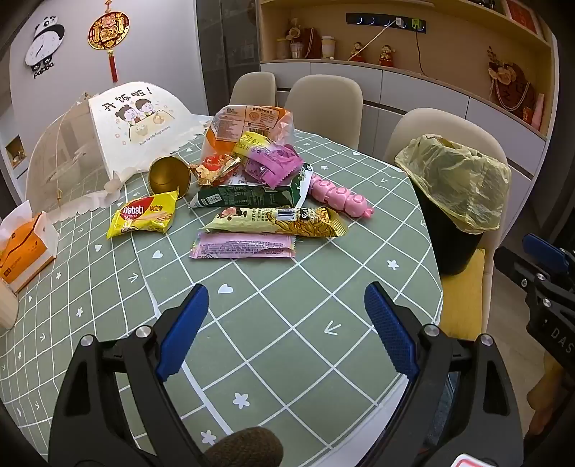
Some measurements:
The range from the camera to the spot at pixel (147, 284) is 20.6 centimetres.
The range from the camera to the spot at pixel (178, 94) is 159.2 centimetres.
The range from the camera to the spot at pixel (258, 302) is 19.5 centimetres.
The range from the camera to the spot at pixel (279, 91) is 119.2 centimetres.
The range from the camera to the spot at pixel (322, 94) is 88.2 centimetres.
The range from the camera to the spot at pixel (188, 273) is 21.9 centimetres.
